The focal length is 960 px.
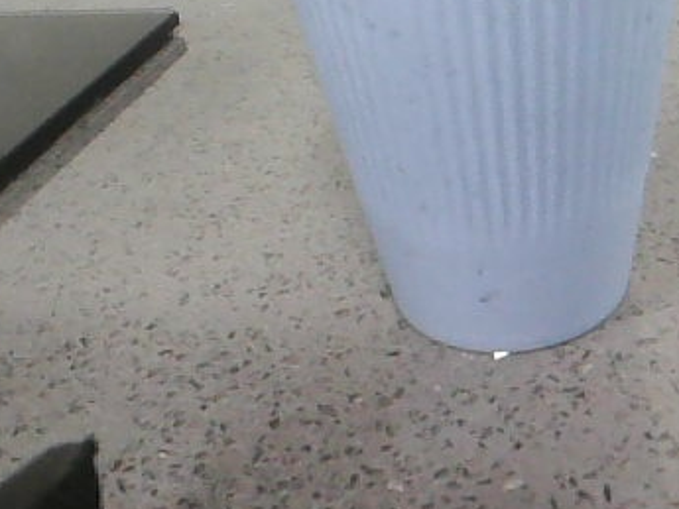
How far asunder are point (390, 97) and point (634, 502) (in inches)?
3.28

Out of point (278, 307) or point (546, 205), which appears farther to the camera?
point (278, 307)

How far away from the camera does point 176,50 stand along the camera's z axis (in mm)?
394

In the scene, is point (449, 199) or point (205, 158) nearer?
point (449, 199)

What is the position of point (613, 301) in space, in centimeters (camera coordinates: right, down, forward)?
(5.9, 1.0, 20.3)

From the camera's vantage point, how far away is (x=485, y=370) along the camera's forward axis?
0.658 ft

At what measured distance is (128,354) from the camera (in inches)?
9.04

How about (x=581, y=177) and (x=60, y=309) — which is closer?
(x=581, y=177)

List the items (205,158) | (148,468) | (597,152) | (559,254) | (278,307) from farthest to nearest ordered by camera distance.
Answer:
(205,158)
(278,307)
(148,468)
(559,254)
(597,152)

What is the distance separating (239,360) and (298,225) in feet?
0.19

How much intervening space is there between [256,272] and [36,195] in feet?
0.31

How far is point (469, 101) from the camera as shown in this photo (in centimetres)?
14.4

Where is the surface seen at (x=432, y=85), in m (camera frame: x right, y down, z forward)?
(0.014, -0.025, 0.143)

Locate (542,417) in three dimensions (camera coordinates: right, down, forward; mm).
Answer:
(40, 32, 187)

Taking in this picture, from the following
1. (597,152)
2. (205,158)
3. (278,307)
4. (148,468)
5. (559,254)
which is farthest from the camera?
(205,158)

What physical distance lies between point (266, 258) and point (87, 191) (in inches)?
3.07

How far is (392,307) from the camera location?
225 mm

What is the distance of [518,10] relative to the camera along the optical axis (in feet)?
0.43

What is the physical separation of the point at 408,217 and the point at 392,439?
0.05 m

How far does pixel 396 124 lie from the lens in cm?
15.3

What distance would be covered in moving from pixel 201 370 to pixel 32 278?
0.233ft

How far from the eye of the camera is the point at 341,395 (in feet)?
0.67

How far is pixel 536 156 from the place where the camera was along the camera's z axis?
5.97 inches
